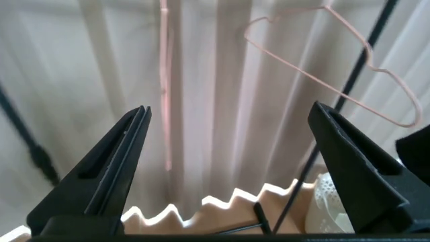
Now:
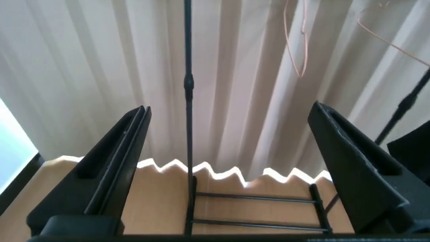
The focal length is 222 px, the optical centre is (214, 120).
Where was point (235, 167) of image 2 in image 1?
[170, 204]
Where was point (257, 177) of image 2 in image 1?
[197, 209]
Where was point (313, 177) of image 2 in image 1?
[256, 194]
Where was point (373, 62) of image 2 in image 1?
[288, 77]
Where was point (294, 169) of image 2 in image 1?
[235, 189]
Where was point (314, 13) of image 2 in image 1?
[213, 29]
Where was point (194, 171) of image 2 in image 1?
[122, 221]
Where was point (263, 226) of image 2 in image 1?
out of view
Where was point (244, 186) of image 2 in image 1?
[184, 226]
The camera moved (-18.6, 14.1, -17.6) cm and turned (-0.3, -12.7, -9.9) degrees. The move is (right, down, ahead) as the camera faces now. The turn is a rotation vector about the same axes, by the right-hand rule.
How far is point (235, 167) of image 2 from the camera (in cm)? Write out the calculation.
Match in image 1: (170, 204)
Lens distortion: small
With the camera's turn undone = (170, 204) rotated by (0.3, 12.7, 9.9) degrees = (206, 196)
Shift in x = 206 - 235 = -29 px
Pixels from centre = 206 - 214 = -8 px
Depth = (focal length * move right - pixels from centre * move ahead) / shift = (222 * (-18.6) - (-8) * (-17.6)) / (-29) = (-4129.2 - 140.8) / (-29) = -4270 / (-29) = 147.2 cm
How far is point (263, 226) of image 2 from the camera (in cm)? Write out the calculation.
Match in image 1: out of view, so can't triangulate
Estimated depth ≈ 121.9 cm
